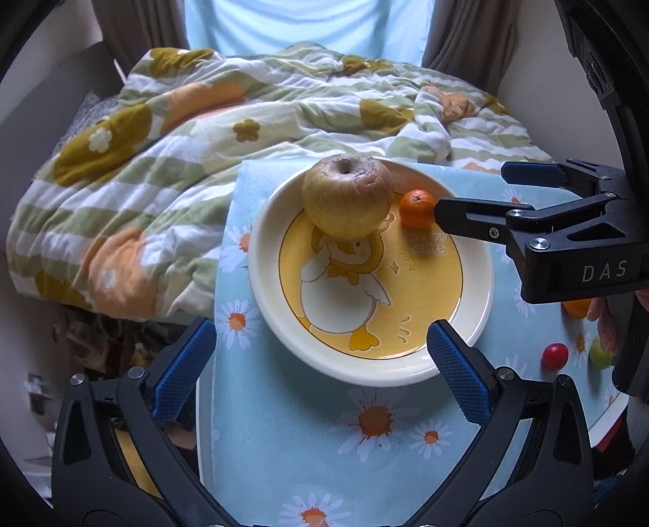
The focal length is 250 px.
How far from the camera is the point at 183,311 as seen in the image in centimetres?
41.1

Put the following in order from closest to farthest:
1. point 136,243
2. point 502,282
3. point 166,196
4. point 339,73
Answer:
1. point 502,282
2. point 136,243
3. point 166,196
4. point 339,73

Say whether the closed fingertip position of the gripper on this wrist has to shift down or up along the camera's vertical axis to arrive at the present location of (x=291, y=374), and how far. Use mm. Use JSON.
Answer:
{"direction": "down", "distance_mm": 59}

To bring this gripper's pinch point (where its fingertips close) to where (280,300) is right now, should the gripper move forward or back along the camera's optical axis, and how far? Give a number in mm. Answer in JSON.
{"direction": "forward", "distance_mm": 50}

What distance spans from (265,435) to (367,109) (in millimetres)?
688

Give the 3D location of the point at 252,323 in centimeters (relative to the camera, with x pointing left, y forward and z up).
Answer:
(5.5, 18.5, -5.9)

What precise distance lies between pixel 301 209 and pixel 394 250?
9.1 centimetres

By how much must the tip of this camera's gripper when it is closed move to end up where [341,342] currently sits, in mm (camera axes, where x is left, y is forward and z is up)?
(-14, 43, -34)

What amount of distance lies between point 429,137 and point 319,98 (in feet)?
1.094

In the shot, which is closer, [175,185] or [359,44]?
[175,185]

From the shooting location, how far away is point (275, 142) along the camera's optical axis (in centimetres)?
56.5

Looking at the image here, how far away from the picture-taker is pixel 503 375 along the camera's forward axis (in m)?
0.060

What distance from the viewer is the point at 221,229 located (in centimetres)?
40.3

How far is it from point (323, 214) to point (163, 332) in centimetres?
65.9

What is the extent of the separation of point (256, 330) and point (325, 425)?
9.1 centimetres

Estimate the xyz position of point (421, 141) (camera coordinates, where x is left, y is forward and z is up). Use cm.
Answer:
(-20.9, 47.0, 22.5)

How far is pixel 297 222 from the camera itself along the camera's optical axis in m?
0.221

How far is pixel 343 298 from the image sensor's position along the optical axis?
19.2cm

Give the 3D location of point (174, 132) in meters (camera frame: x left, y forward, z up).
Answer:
(0.380, 0.510, 0.296)

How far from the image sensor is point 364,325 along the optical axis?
0.181 metres

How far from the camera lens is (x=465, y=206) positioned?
0.102 m

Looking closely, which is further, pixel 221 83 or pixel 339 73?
pixel 339 73

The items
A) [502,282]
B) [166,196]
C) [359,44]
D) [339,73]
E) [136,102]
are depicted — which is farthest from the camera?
[359,44]

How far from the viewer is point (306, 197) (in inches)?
7.26

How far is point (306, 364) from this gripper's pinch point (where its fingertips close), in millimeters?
67

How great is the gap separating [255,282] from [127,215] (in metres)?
0.495
